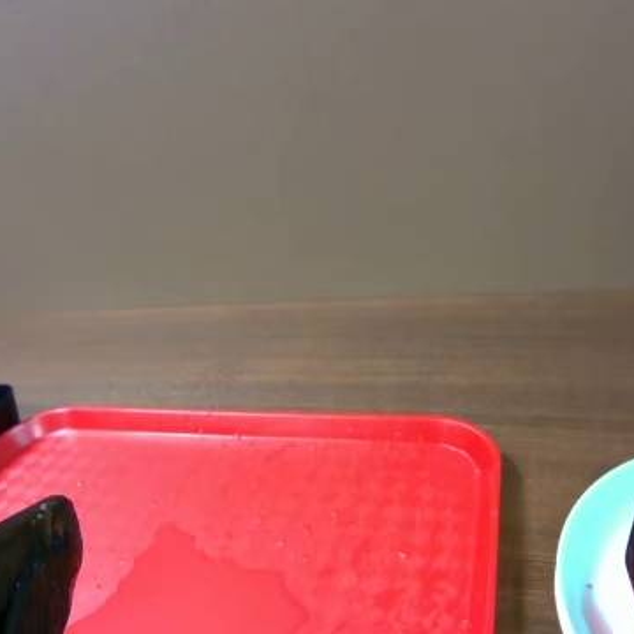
(1) Tell me the along-axis distance from the gripper's tips to the red tray at (279,522). Answer in inches. No need to be exact. Answer in JSON.
Solution: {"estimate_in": 8}
(2) How far must I translate sideways so my jaws align with the red tray at (279,522), in inches? No need to be exact. Answer in JSON. Use signs: + is left.
Solution: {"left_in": 2}
